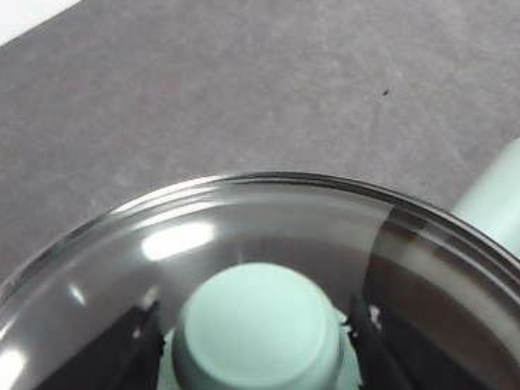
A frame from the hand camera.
Work out how far the smooth green knob located at (262, 332) is from the camera's viewpoint. Measure in mm. Digits only. Answer: 115
